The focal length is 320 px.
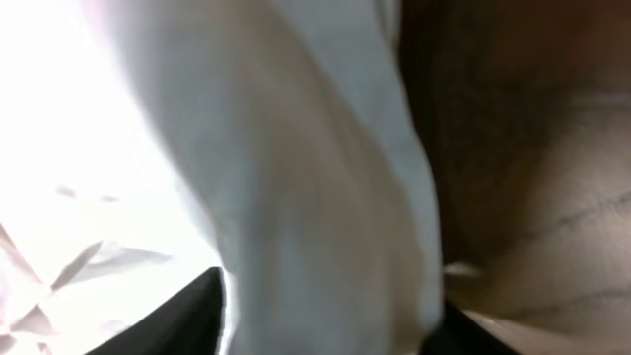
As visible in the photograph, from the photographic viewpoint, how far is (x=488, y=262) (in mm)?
77

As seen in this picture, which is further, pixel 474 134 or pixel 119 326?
pixel 119 326

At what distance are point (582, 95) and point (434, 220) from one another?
3.6 cm

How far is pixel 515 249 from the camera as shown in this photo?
0.07m

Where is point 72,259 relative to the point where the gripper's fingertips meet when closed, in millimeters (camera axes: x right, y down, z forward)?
(-116, 6, 59)

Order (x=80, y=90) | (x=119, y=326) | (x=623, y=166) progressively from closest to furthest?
(x=623, y=166) < (x=80, y=90) < (x=119, y=326)

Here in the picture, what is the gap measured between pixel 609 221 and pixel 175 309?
89 millimetres

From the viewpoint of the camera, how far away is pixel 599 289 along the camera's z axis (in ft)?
0.23

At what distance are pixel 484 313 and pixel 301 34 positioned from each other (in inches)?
3.28

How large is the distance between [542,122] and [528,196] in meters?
0.02

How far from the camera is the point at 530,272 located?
74 millimetres

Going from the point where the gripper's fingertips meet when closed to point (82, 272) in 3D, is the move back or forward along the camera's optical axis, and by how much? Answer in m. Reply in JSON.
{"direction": "forward", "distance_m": 0.061}

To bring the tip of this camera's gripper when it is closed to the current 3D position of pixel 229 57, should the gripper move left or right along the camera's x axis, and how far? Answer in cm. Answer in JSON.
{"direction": "left", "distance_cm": 1.8}

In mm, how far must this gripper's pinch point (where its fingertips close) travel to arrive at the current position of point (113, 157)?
84

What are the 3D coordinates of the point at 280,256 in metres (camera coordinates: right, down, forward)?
(-0.007, 0.017, 0.068)

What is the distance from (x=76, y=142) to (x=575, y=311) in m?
0.16

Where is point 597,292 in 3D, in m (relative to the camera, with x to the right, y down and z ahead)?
(0.062, 0.025, 0.069)

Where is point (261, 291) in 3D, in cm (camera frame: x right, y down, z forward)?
(-1.1, 2.5, 7.0)

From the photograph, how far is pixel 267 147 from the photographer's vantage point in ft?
0.23

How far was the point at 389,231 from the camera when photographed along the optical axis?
7.0cm

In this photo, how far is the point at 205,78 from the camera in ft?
0.25

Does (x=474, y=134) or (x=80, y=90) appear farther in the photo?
(x=80, y=90)

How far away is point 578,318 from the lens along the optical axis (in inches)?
2.89

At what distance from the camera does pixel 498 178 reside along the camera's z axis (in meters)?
0.07

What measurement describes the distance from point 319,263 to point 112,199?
0.321ft

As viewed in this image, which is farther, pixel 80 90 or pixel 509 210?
pixel 80 90

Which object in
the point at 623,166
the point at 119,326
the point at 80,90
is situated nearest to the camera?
the point at 623,166
